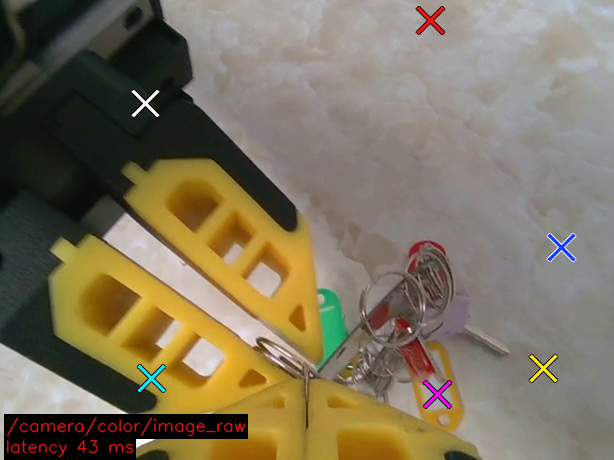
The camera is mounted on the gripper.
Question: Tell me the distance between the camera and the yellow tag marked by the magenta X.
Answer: 9.3 in.

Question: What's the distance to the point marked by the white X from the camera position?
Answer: 3.7 in.

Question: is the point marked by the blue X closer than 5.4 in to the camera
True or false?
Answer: False.

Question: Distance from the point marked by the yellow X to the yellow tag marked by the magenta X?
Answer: 2.3 in.

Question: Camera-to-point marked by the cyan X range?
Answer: 3.8 in.

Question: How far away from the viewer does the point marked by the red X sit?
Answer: 14.4 in.

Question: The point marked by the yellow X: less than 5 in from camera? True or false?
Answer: False.

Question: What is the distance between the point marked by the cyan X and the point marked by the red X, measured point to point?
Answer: 14.4 in.

